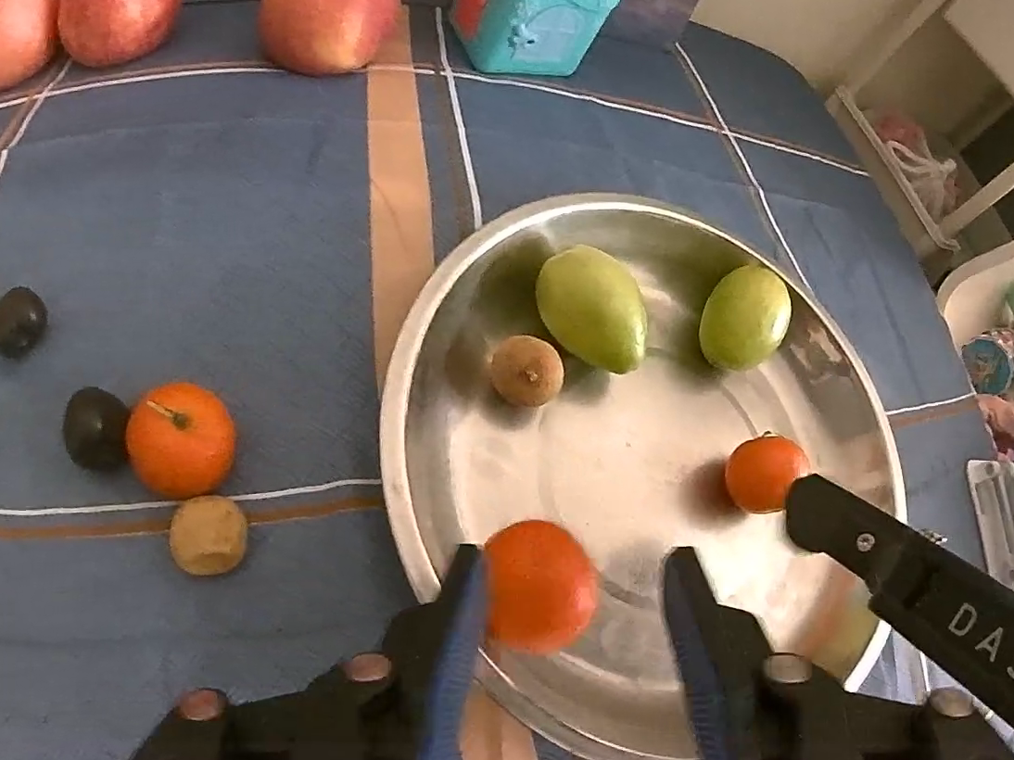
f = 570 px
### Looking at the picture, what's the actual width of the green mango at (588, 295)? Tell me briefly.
About 4.6 cm, judging by the image.

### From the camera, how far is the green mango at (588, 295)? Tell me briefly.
20.2 cm or so.

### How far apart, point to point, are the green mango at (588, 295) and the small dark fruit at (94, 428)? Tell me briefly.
Approximately 17.3 cm.

